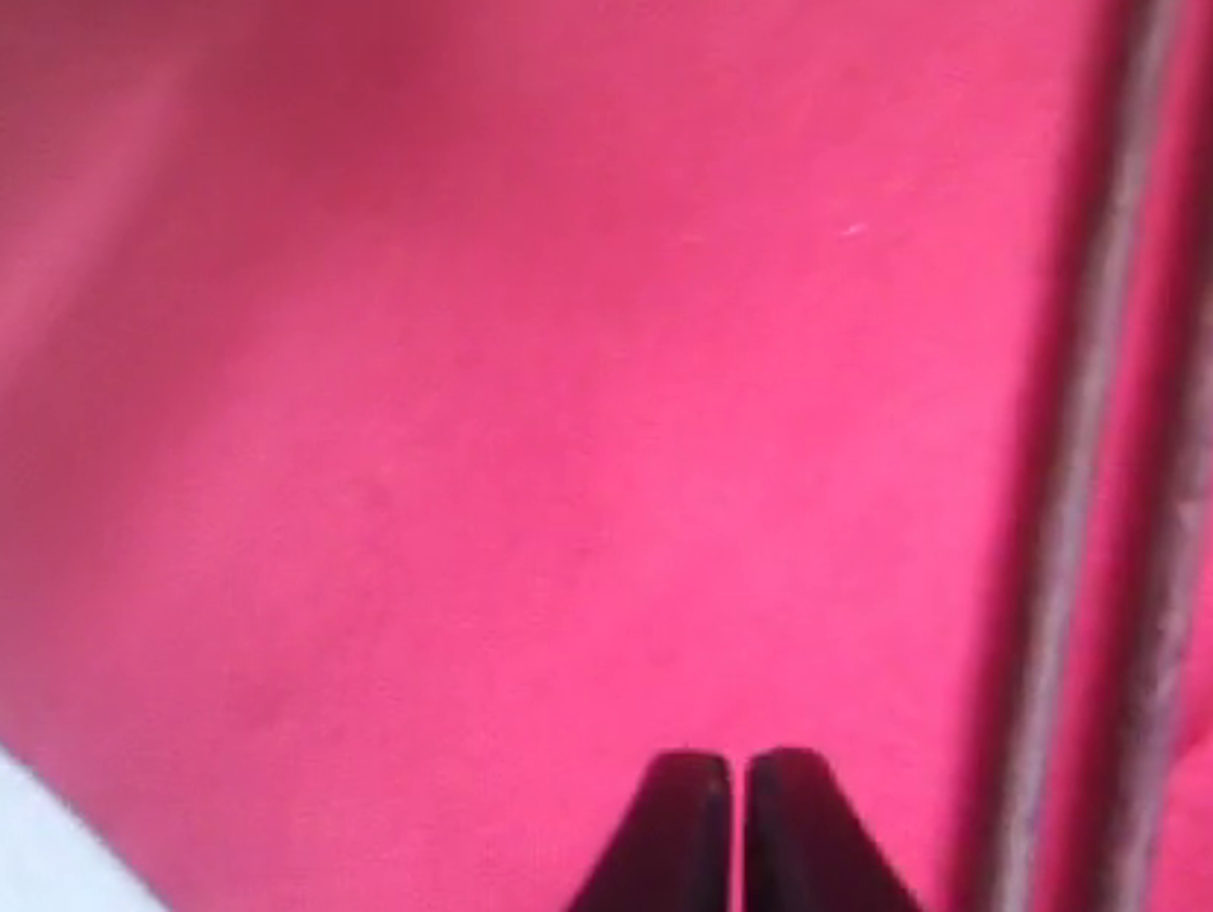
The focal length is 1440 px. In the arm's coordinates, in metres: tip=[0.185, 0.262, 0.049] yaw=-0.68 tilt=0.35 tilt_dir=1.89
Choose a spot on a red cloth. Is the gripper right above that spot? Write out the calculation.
Red cloth: pixel (426, 291)
Spot straight below the gripper: (864, 639)
Offset right in the picture ≈ -0.061 m
Offset up in the picture ≈ 0.041 m
Picture right, in the arm's axes = (cos(yaw), sin(yaw)) = (cos(-0.68), sin(-0.68)) = (0.778, -0.629)
Picture up, in the arm's axes = (-sin(yaw), cos(yaw)) = (0.629, 0.778)
Move = offset right × picture right + offset up × picture up = -0.061 × (0.778, -0.629) + 0.041 × (0.629, 0.778) = (-0.022, 0.070) m
Goal = tip + move = (0.185, 0.262) + (-0.022, 0.070) = (0.163, 0.332) m
Length of the move = √((-0.022)² + 0.070²) = 0.073 m
Lined up (within 0.02 m)? 0.073 ≥ 0.02, so no
